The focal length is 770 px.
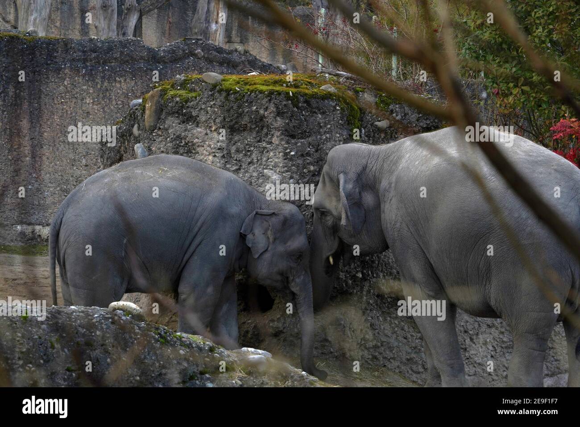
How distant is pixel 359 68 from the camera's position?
0.94 m

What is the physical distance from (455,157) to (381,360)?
2.54 m

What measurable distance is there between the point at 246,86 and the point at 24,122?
864 centimetres

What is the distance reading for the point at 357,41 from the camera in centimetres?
1029

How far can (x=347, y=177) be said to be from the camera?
19.7ft

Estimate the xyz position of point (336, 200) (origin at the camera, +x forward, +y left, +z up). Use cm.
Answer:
(621, -37, 10)

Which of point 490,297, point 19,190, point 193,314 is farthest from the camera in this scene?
point 19,190

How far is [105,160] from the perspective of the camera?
26.7ft

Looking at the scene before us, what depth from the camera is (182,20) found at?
26969 millimetres

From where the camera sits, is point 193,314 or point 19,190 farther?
point 19,190

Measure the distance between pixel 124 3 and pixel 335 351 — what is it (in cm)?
1944

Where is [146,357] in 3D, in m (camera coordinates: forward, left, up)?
(3.21, 0.60, -0.60)

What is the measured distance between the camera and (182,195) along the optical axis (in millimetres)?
5938

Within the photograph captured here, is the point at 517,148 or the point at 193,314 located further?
the point at 193,314

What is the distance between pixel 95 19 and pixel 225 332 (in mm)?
18287

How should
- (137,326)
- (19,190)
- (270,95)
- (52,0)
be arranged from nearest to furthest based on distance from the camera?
(137,326) → (270,95) → (19,190) → (52,0)

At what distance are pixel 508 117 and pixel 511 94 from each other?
1.38m

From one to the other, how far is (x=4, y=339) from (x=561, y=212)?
9.86ft

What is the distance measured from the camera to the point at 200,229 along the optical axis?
595 centimetres

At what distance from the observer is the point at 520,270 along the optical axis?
4434mm

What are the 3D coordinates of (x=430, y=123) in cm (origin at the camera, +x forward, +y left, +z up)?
(733, -134, 85)

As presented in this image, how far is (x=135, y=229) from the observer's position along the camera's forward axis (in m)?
5.62

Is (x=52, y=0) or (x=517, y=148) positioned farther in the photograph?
(x=52, y=0)
